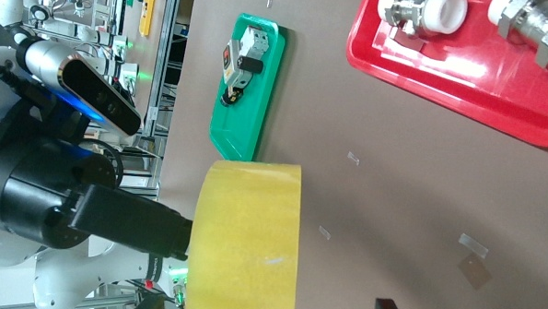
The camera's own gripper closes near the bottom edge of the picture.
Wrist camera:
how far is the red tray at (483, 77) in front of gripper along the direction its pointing 20.7 centimetres
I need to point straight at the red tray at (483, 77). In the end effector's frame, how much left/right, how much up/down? right: 20.1 centimetres, then up: 13.6 centimetres
